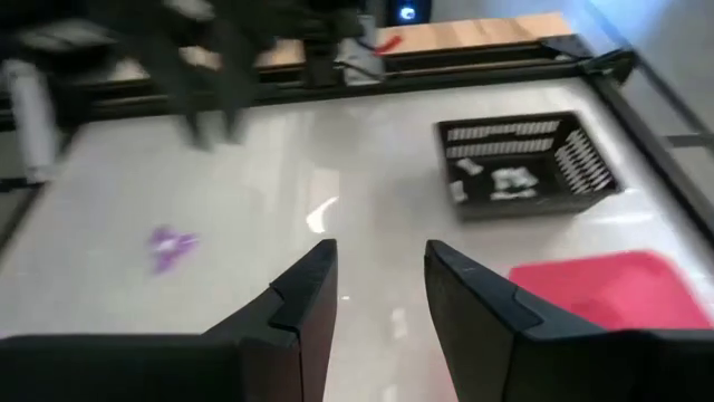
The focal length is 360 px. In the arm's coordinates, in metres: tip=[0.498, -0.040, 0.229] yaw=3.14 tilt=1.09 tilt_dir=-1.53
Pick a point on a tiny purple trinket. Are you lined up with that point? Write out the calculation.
Tiny purple trinket: at (170, 243)
Spot straight below the gripper: below the picture
Gap right in the picture ≈ -0.228 m
Gap up in the picture ≈ 0.161 m
Picture right, in the arm's axes = (cos(yaw), sin(yaw)) = (cos(3.14), sin(3.14)) = (-1.000, 0.002)
Picture up, in the arm's axes = (-sin(yaw), cos(yaw)) = (-0.002, -1.000)
Move = gap right × picture right + gap up × picture up = -0.228 × (-1.000, 0.002) + 0.161 × (-0.002, -1.000) = (0.228, -0.161) m
New position = tip + move = (0.498, -0.040) + (0.228, -0.161) = (0.726, -0.201) m
Length of the move = √(0.228² + (-0.161)²) = 0.279 m
Lined up (within 0.02 m)? 0.279 ≥ 0.02, so no
